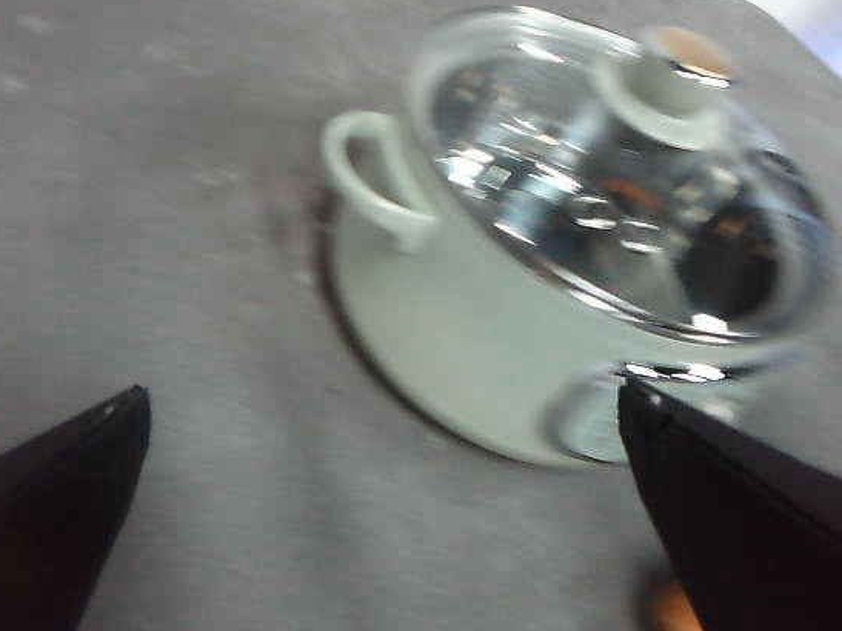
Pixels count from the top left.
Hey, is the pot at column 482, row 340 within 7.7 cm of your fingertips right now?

No.

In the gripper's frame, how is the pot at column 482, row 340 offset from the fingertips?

Right 4.3 cm; down 6.8 cm; forward 16.1 cm.

